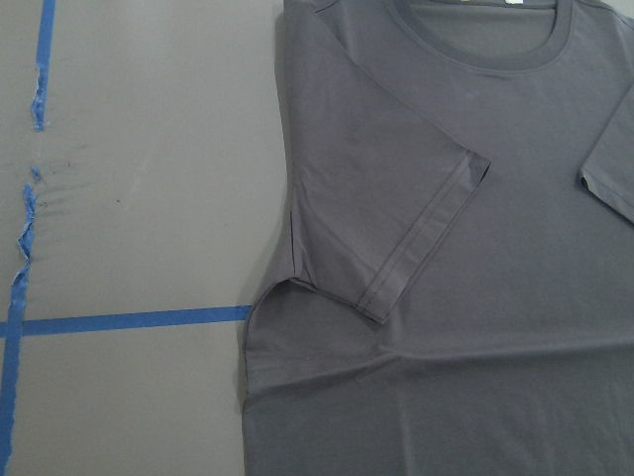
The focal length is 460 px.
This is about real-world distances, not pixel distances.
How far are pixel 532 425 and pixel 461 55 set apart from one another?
32.0 cm

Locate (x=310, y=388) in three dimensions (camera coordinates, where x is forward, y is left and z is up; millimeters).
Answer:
(310, 5, -99)

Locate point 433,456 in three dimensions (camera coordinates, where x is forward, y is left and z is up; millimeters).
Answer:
(309, -78, -145)

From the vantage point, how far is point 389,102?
0.396m

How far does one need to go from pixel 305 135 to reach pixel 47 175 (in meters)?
0.194

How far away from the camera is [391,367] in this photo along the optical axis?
323mm

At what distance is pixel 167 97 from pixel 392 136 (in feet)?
0.606

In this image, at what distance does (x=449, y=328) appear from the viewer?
338 mm

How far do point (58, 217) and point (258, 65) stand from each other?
7.75 inches

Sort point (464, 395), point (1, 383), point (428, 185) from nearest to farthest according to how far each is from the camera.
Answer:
point (1, 383) < point (464, 395) < point (428, 185)

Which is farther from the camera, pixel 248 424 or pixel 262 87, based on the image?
pixel 262 87

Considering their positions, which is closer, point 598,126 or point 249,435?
point 249,435

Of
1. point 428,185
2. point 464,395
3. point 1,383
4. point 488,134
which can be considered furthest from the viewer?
point 488,134

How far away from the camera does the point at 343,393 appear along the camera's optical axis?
31.2cm

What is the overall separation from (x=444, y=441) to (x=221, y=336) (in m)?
0.168

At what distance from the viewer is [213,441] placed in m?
0.293

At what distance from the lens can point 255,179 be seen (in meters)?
0.355

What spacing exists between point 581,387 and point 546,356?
34mm

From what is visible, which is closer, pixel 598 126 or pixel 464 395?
pixel 464 395

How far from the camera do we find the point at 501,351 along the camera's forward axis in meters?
0.339

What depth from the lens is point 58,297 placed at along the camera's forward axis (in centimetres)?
30.6

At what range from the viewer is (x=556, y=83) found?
17.09 inches

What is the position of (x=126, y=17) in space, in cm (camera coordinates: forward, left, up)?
(38.3, 16.0, 18.6)
